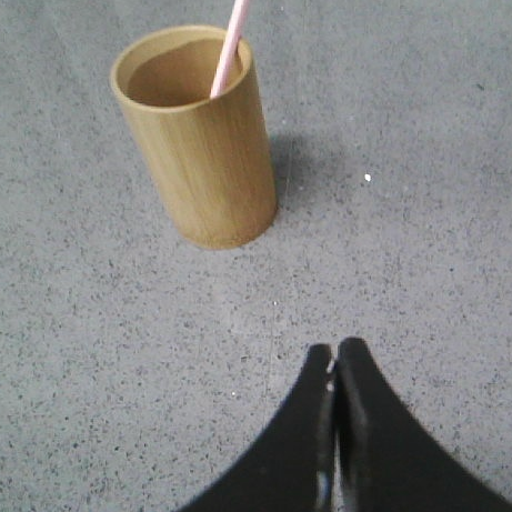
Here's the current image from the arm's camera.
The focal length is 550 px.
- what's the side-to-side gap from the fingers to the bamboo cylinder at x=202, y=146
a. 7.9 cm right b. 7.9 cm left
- b. 7.9 cm left
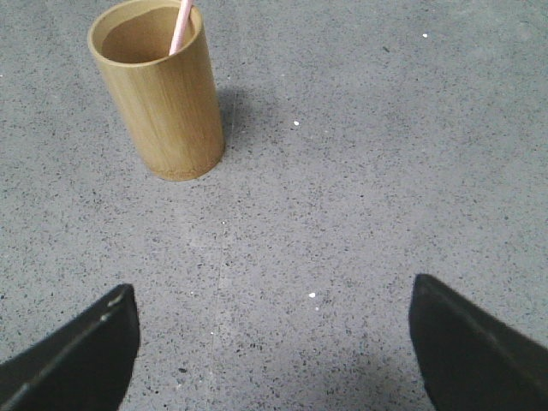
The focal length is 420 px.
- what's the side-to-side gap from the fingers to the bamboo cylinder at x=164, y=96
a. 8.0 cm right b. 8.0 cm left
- b. 8.0 cm left
